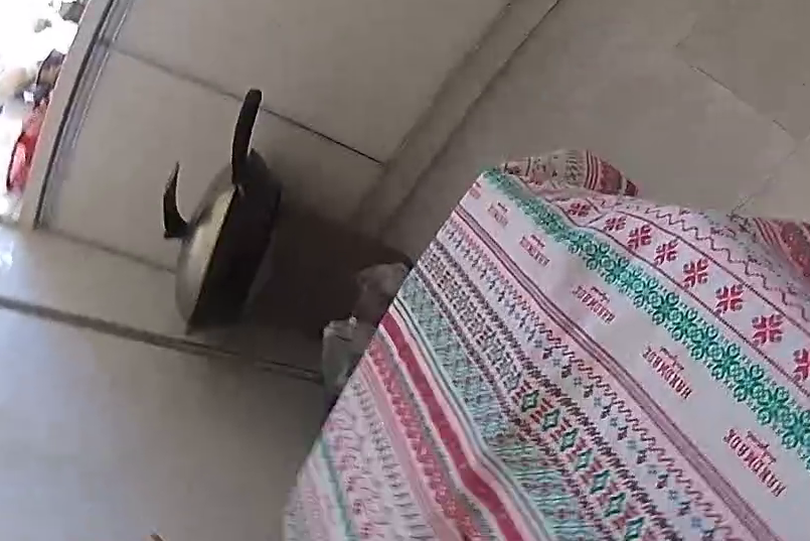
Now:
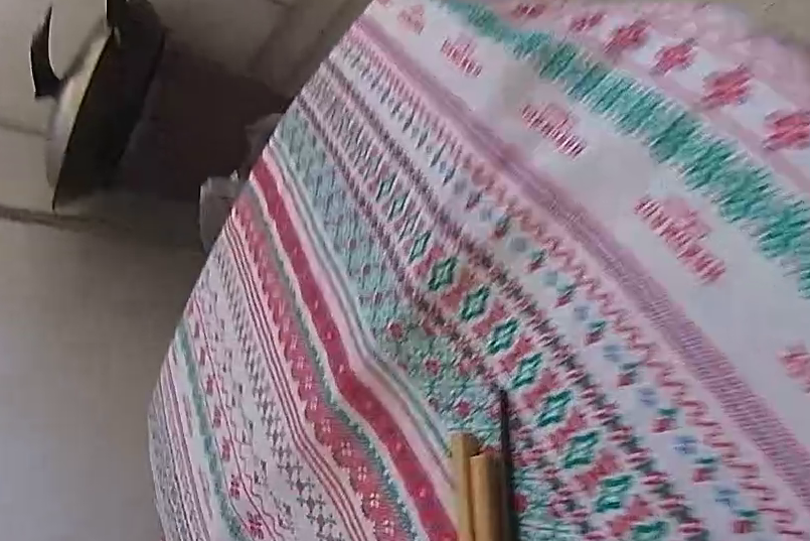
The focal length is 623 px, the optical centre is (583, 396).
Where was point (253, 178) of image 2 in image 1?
[382, 328]
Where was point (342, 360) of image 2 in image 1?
[463, 459]
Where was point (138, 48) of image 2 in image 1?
[258, 202]
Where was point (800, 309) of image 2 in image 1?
[735, 409]
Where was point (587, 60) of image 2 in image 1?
[615, 254]
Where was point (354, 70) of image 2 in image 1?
[458, 251]
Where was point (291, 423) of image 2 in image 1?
[424, 506]
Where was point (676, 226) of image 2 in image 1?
[668, 365]
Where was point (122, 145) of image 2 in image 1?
[248, 285]
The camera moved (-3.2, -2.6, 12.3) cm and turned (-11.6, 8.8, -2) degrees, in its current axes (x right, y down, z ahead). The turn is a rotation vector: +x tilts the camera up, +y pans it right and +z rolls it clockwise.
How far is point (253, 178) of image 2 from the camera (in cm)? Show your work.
Same point in image 1: (382, 328)
Lens distortion: too large to triangulate
Estimated depth ≈ 36.1 cm
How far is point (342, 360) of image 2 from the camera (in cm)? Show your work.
Same point in image 1: (463, 459)
Lens distortion: too large to triangulate
Estimated depth ≈ 26.5 cm
